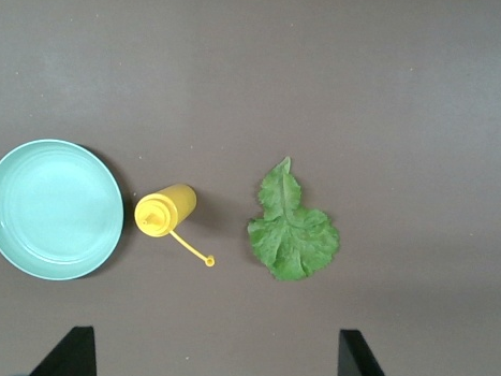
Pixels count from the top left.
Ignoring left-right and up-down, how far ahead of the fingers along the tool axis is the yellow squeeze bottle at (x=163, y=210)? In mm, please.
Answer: 279 millimeters
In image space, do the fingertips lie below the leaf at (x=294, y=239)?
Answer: yep
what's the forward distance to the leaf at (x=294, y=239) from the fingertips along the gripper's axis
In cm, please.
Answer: 41.1 centimeters
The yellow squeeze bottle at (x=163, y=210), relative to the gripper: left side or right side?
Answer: left
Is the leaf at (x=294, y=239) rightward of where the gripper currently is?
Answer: yep
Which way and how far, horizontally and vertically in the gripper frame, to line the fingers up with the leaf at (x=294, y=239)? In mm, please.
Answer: 79 millimeters to the right and 60 millimeters down
